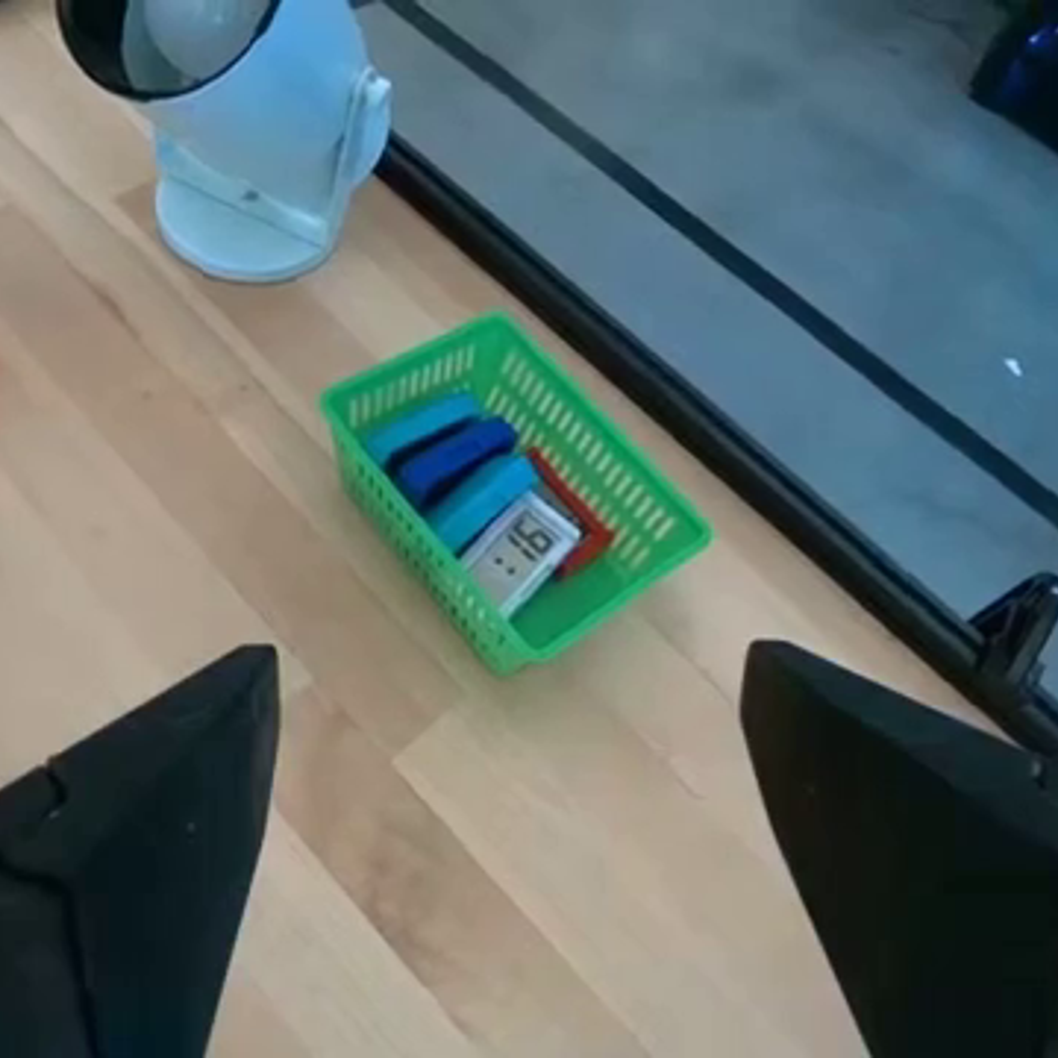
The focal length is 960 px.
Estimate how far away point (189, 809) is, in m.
0.08
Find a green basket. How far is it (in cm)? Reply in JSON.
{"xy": [480, 362], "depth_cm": 47.5}
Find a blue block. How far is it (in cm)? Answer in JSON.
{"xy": [506, 480], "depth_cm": 43.9}
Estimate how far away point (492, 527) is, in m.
0.44
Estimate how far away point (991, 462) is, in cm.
180.8
